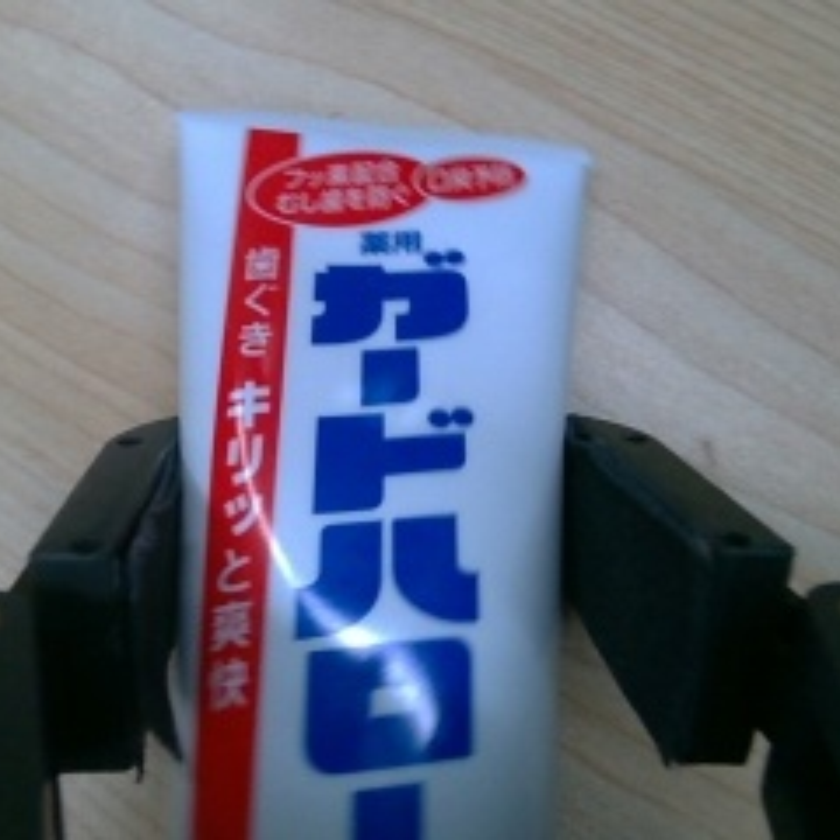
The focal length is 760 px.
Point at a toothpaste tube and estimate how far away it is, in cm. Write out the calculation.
Pixel: (379, 435)
Edge pixels: (184, 477), (559, 479)
Size in pixels = √((559 - 184)² + (479 - 477)²) = 375 px
Real size ≈ 4.2 cm
Depth = focal length × real size / size in pixels = 760 × 4.2 / 375 = 8.5 cm
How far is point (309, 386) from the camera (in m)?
0.083
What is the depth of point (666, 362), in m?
0.115
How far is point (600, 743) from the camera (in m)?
0.107
